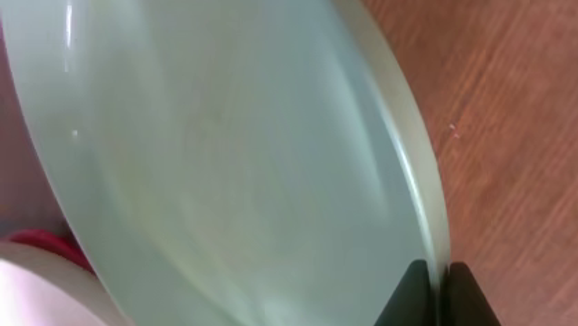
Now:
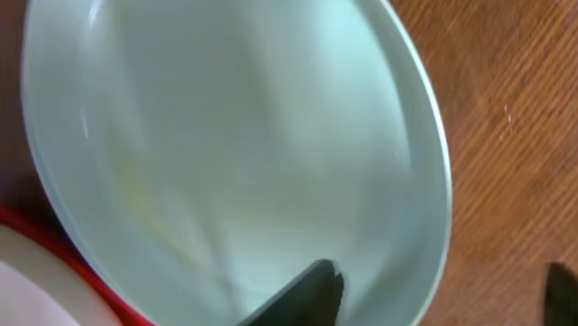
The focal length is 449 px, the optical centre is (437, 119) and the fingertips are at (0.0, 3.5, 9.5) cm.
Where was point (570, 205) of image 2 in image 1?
[520, 211]
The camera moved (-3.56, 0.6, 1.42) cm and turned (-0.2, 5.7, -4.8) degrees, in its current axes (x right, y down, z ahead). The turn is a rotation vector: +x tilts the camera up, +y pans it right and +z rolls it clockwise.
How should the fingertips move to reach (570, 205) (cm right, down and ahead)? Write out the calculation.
Same point in image 1: (520, 211)
Lens distortion: small
With the camera's turn undone = (520, 211) rotated by (0.2, -5.7, 4.8) degrees = (467, 213)
Shift in x = 467 - 570 = -103 px
Pixels from centre = 467 - 437 = 30 px
Depth = (focal length * move right - pixels from centre * move ahead) / shift = (449 * (-3.56) - 30 * 1.42) / (-103) = (-1598.44 - 42.6) / (-103) = -1641.04 / (-103) = 15.9 cm
Right of the camera = (x - centre x) * depth / focal length = (570 - 437) * 15.9 / 449 = 4.7 cm
Down from the camera = (y - centre y) * depth / focal length = (205 - 119) * 15.9 / 449 = 3.0 cm
Offset = (right, down, depth) - fingertips = (4.7, 3.0, 15.9) - (0.0, 3.5, 9.5) = (4.7, -0.5, 6.4) cm
Would closing now pinch that exact spot? no
